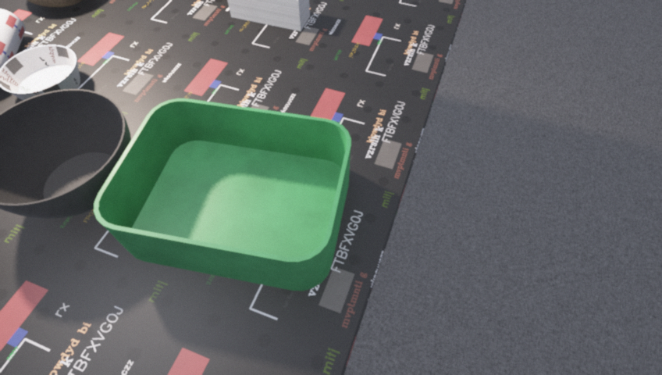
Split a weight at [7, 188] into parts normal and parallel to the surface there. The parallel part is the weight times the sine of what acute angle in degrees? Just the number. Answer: 61
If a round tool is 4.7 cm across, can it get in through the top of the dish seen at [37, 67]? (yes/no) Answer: Yes
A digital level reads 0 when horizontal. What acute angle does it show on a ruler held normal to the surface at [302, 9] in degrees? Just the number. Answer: 1
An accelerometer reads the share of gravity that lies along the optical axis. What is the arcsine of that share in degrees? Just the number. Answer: 56
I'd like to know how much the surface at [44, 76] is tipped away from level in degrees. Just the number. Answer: 0
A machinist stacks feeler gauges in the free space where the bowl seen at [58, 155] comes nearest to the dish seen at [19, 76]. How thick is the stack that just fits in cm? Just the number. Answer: 8.0
